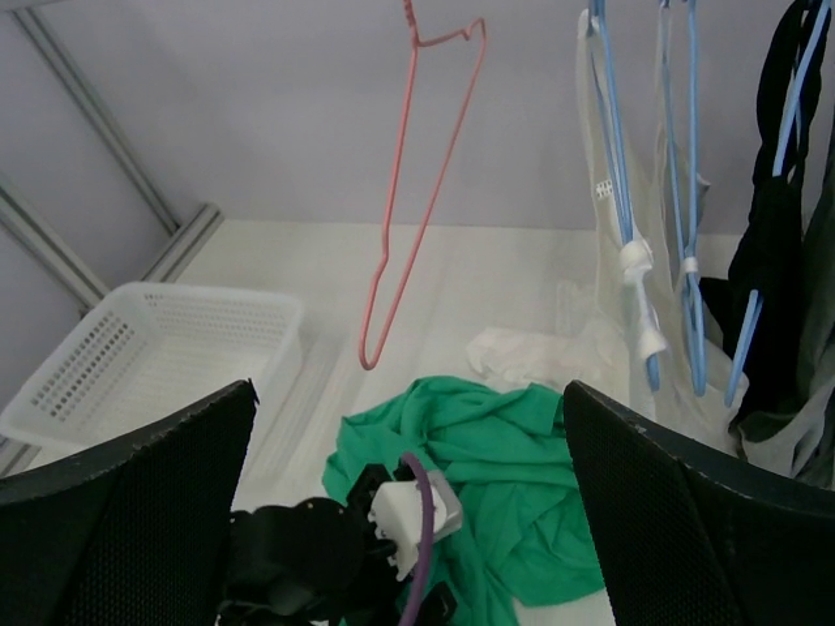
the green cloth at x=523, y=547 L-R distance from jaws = 10.7 cm right
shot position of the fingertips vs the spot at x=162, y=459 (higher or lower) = higher
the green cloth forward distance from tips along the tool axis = 6.5 cm
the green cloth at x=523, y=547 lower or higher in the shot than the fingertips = lower
